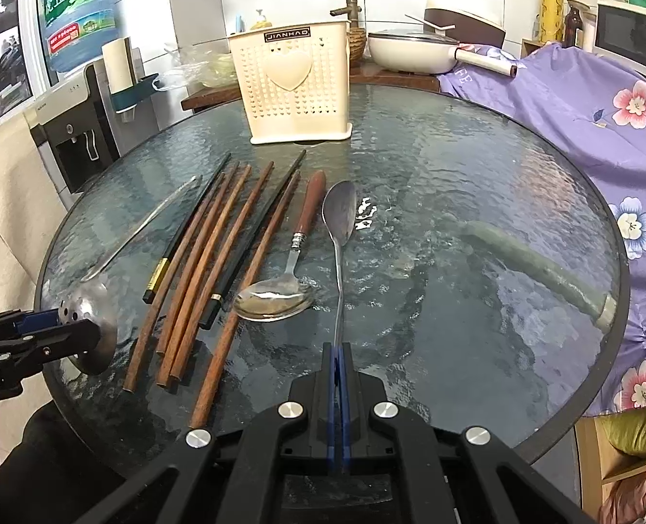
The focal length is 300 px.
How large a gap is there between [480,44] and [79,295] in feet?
3.95

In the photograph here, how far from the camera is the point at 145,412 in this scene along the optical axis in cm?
13.3

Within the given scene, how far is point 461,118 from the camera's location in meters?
0.43

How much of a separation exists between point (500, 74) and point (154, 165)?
0.85 meters

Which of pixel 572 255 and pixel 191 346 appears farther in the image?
pixel 572 255

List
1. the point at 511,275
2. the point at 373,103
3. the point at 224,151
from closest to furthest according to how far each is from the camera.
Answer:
the point at 511,275
the point at 224,151
the point at 373,103

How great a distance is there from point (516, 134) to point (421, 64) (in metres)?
0.47

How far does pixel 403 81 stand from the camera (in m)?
0.71

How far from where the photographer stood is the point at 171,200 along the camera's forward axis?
0.985 feet

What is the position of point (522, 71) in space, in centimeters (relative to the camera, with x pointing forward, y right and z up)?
(55.6, 54.5, 54.0)

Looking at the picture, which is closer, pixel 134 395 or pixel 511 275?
pixel 134 395

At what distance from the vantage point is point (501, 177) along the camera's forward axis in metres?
0.28

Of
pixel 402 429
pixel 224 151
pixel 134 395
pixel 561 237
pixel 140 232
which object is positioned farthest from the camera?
pixel 224 151

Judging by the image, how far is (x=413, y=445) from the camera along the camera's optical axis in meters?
0.06

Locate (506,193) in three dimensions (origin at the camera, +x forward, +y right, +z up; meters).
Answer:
(0.255, 0.185, 0.071)

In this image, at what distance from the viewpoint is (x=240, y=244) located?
22.6 cm

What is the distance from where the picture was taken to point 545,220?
0.22 meters

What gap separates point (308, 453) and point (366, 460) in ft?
0.05

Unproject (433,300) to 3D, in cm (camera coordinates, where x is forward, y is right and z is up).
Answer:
(17.4, 6.8, -2.4)

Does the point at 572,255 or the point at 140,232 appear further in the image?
the point at 140,232

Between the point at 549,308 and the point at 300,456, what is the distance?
0.19m

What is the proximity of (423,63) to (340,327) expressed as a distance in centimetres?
83.7

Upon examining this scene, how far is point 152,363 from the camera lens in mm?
156
